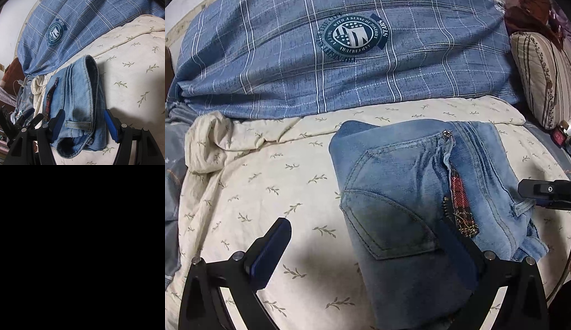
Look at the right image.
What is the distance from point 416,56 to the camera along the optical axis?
1.026 ft

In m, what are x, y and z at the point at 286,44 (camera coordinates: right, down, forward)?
(-0.176, -0.268, 0.275)

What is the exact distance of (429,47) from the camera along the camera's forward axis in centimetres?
30.6

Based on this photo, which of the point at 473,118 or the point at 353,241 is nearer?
the point at 353,241

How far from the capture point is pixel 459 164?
6.11 inches

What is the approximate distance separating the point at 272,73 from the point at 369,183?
0.30m

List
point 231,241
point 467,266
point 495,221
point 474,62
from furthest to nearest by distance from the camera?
point 474,62 → point 231,241 → point 495,221 → point 467,266

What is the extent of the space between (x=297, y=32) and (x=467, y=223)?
448mm

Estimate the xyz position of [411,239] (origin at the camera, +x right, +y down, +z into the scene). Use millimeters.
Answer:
(33, 55, 115)

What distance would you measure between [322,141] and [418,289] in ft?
0.82

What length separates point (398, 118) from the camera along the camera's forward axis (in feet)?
0.99

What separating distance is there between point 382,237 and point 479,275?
79 millimetres

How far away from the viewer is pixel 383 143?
0.18 m

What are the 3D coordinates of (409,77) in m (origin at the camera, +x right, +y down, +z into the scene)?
(0.097, -0.202, 0.351)

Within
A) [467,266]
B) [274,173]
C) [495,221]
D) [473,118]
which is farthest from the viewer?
[473,118]

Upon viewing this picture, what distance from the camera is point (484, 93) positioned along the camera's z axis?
378 millimetres

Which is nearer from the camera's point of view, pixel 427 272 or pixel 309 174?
pixel 427 272

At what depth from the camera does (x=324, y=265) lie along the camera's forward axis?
5.64 inches

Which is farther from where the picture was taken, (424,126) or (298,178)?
(298,178)

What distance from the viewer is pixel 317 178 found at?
223 millimetres

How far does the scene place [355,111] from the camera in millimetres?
326

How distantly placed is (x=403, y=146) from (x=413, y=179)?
0.135 ft

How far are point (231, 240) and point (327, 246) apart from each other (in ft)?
0.43
